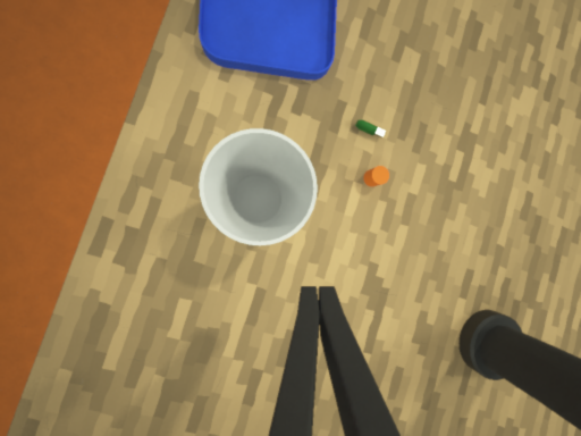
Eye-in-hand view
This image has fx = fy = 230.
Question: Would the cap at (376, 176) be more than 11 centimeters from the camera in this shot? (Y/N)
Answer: Y

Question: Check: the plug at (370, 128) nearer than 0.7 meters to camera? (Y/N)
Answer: Y

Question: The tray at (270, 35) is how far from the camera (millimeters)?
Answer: about 277 millimeters

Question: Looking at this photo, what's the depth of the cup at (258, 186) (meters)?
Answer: about 0.272 meters

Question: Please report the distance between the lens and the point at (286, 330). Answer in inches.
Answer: about 11.0 inches

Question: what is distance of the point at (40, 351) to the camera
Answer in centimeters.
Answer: about 23.7 centimeters

